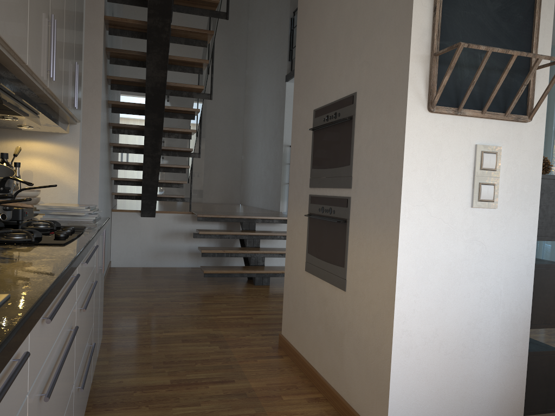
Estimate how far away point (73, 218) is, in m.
2.623
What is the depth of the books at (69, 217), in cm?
264.0
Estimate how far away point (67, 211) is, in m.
2.619
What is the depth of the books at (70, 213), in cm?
261.0
